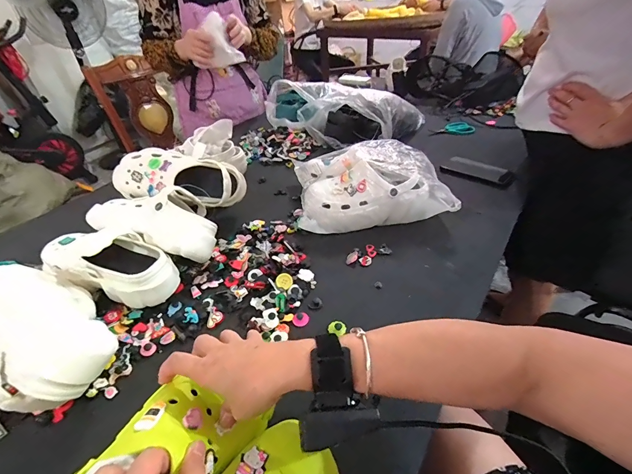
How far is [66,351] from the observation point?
40.1 cm

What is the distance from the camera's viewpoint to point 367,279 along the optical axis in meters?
0.584

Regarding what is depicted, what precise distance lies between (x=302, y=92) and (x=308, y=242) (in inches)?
23.03

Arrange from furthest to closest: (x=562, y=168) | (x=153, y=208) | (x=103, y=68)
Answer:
(x=103, y=68), (x=562, y=168), (x=153, y=208)

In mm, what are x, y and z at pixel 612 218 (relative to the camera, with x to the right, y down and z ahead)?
(735, -45, 814)

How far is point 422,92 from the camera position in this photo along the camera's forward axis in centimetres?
132.4

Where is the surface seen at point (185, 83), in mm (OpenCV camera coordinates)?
(-466, -551, 1176)

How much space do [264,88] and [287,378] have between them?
129.4 cm

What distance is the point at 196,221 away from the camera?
0.582m

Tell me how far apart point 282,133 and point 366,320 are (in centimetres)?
71.6

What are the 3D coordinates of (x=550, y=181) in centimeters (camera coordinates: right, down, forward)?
(56.8, -13.5, 79.4)

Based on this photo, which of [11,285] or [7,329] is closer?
[7,329]

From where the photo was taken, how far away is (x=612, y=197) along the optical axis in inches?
30.19

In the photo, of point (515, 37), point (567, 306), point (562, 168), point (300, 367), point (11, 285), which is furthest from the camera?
point (515, 37)

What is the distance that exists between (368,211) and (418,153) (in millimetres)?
217

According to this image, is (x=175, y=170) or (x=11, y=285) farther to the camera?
(x=175, y=170)

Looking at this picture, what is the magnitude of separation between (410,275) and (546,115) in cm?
46.2

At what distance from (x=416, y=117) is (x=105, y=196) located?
0.924m

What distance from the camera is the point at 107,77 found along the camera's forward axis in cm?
149.5

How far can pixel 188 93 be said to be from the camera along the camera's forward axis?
1.206m

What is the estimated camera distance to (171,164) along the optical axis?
678 mm

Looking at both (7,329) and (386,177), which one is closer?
(7,329)

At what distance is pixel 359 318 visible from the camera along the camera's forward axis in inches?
20.66
